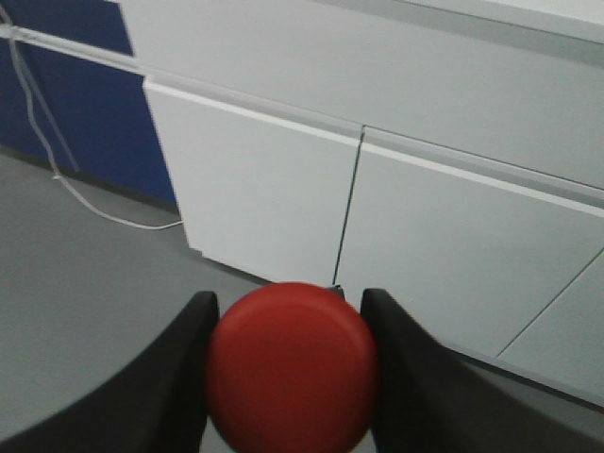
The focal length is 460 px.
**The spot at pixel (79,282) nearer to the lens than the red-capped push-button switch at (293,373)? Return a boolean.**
False

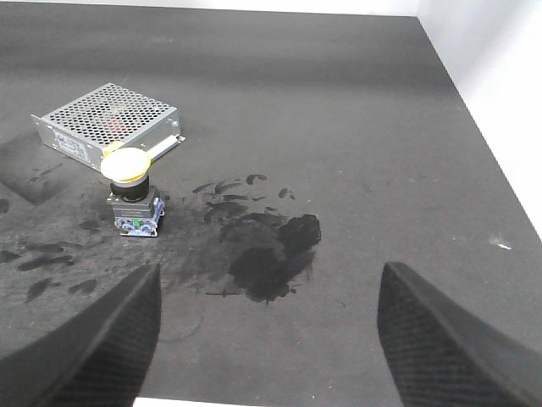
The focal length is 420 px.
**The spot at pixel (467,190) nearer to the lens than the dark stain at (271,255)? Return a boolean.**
False

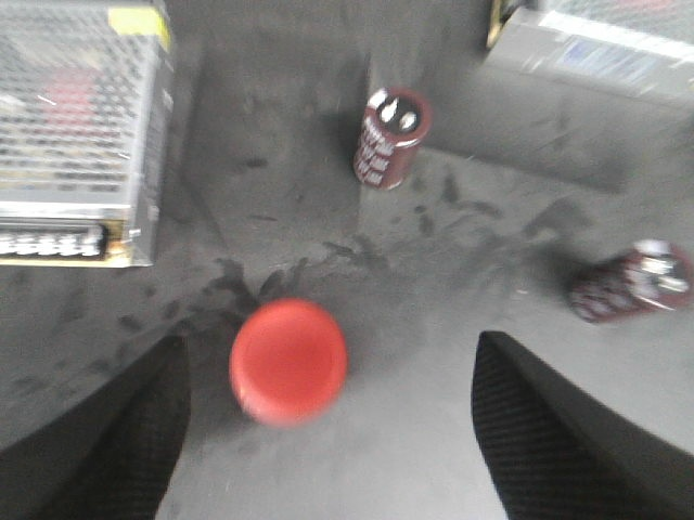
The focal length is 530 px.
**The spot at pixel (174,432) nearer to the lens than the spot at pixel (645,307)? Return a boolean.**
True

